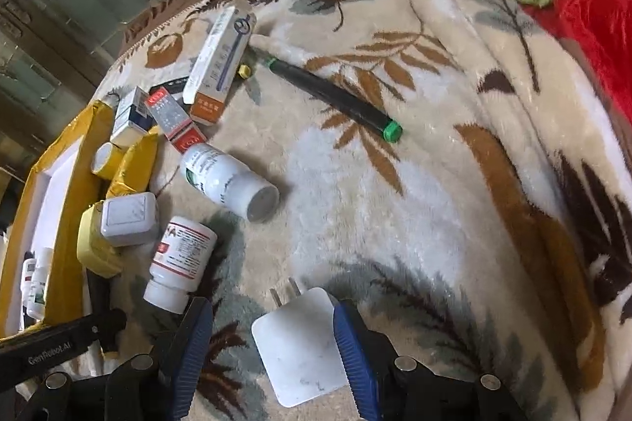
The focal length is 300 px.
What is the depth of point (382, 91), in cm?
16.9
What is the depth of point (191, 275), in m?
0.186
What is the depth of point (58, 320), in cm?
20.8
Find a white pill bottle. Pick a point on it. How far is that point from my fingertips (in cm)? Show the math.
Where the fingertips would meet: pixel (274, 318), depth ≈ 12.9 cm
White pill bottle: pixel (183, 251), depth ≈ 18.4 cm
Ahead = object depth − fingertip depth = 18.4 − 12.9 = 5.5 cm
Right of the fingertips ≈ -5.6 cm
Down from the fingertips ≈ -2.6 cm
Distance = √(ahead² + right² + down²) = √(5.5² + (-5.6)² + (-2.6)²) = 8.3 cm
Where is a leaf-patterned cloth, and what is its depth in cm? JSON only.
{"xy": [485, 240], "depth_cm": 12.5}
